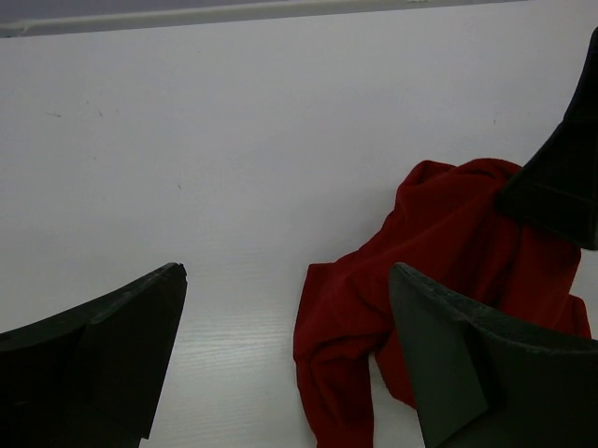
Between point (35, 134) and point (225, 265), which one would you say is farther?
point (35, 134)

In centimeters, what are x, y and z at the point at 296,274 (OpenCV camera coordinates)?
(-0.5, 4.5, 35.8)

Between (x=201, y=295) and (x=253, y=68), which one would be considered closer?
(x=201, y=295)

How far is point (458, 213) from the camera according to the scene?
250mm

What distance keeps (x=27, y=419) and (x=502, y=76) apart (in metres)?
0.529

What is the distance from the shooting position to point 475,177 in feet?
0.853

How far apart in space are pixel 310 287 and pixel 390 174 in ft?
0.503

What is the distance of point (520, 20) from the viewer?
478 mm

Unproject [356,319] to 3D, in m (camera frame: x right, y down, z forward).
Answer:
(0.042, 0.069, 0.279)

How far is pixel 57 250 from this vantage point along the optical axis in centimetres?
37.1

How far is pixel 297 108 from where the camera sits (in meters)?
0.430

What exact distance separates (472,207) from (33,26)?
609 mm

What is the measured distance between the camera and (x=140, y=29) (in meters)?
0.479

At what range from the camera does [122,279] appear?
0.359 m

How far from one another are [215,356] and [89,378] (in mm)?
263

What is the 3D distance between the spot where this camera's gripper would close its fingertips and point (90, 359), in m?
0.080

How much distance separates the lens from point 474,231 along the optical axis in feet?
0.798

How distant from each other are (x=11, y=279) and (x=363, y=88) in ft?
1.417

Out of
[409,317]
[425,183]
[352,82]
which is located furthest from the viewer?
[352,82]

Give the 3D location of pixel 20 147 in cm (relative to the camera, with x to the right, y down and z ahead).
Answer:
(-32.4, -9.4, 41.6)

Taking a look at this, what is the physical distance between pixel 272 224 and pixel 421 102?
23.2 cm

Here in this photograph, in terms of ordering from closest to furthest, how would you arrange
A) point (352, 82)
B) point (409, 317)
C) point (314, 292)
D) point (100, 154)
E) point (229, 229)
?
1. point (409, 317)
2. point (314, 292)
3. point (229, 229)
4. point (100, 154)
5. point (352, 82)

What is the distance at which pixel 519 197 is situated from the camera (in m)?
0.222

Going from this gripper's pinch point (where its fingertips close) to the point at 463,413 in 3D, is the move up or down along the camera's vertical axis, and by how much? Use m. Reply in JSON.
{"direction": "down", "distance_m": 0.026}

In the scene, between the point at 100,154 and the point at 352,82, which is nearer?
the point at 100,154

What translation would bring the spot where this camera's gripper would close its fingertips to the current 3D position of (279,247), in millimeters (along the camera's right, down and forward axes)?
(-16, 2, 219)

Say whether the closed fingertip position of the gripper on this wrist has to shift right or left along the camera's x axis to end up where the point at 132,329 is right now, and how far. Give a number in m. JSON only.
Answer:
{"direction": "left", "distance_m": 0.043}
